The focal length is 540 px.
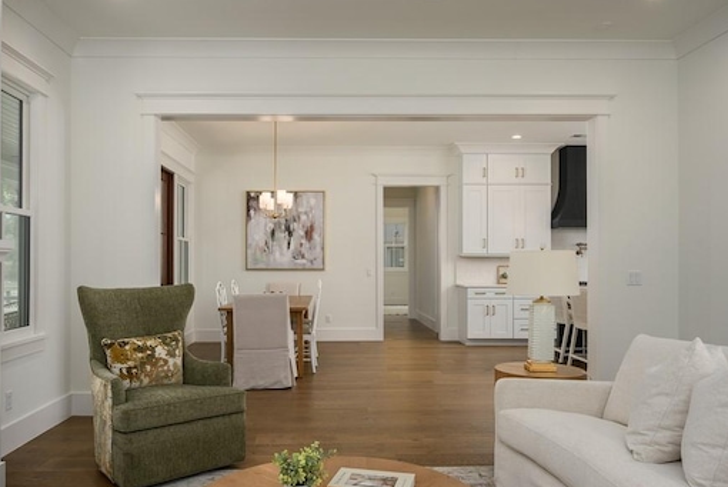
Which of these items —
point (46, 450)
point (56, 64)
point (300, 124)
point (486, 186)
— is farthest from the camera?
point (486, 186)

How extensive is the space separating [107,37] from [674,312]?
4.89 metres

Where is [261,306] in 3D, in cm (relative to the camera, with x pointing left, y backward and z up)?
(94, -494, -58)

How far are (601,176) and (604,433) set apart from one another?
8.66 feet

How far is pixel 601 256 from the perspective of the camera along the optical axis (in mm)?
4352

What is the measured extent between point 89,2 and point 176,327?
2.24 m

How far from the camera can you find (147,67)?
13.7ft

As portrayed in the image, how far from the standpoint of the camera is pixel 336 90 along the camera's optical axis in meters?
4.28

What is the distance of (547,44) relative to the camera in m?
4.38

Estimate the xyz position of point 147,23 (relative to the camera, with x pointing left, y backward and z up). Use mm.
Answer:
(1571, -3894, 1594)

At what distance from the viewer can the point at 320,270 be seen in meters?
7.74

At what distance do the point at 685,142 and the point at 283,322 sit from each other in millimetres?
3614

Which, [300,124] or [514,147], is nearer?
[300,124]

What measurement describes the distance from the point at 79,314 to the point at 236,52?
2.36 m

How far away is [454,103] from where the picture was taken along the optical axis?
434cm

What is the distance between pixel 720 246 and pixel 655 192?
65 cm

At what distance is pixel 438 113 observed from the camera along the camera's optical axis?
14.3ft

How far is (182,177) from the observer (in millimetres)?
6983

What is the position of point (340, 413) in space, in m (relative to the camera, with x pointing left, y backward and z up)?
(0.19, -4.19, -1.32)

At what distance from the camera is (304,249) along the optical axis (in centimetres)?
773

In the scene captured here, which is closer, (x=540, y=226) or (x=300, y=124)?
(x=300, y=124)

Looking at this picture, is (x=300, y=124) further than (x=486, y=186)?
No

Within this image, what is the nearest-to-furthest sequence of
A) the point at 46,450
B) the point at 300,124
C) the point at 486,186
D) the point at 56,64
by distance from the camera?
the point at 46,450, the point at 56,64, the point at 300,124, the point at 486,186
